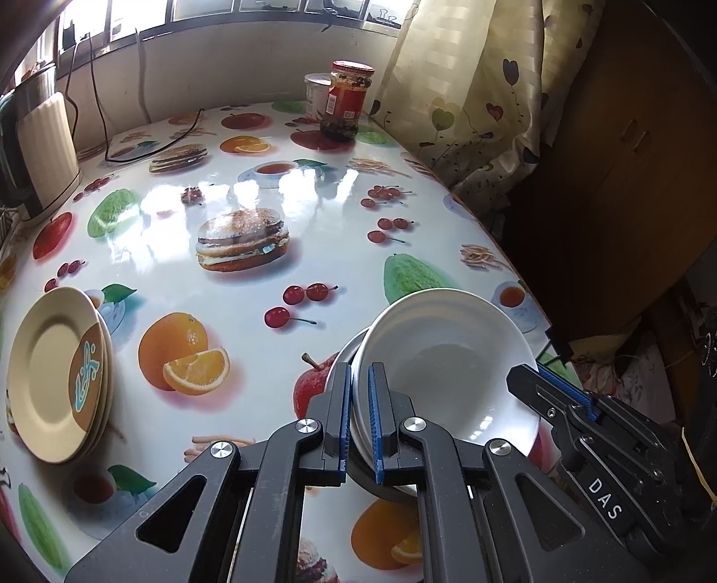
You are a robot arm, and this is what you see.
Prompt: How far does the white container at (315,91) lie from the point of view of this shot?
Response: The scene depth at the white container at (315,91) is 37.5cm.

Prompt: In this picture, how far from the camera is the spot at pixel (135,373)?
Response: Seen from the camera, the spot at pixel (135,373) lies at a depth of 15.7cm.

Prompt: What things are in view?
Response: A table with a food-patterned cover, white bowls, a stack of plates, a red-lidded jar, a kettle-like appliance, a curtain, a wooden cabinet and black gripper jaws are in view.

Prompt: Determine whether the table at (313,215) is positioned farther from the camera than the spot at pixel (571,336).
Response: No

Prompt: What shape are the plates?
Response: The plates are round.

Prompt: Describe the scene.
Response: A black gripper reaches over a table whose shiny white cover is printed with fruit, burgers and cups, with its jaws at a white bowl. A stack of cream plates sits on the left, and a jar with a red lid stands at the back. Behind the table are a window, a pale curtain with heart shapes and a brown wooden cabinet.

